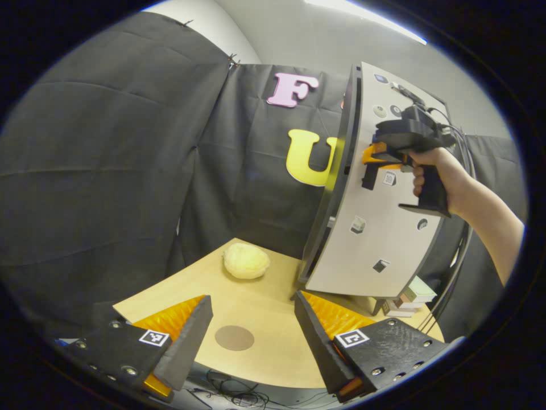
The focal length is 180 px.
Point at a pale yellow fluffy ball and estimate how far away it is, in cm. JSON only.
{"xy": [246, 261], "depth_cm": 66.2}
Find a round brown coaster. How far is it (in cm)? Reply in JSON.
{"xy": [234, 337], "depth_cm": 37.5}
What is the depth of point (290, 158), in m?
0.920
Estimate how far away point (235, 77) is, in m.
0.940
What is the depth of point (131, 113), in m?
0.558
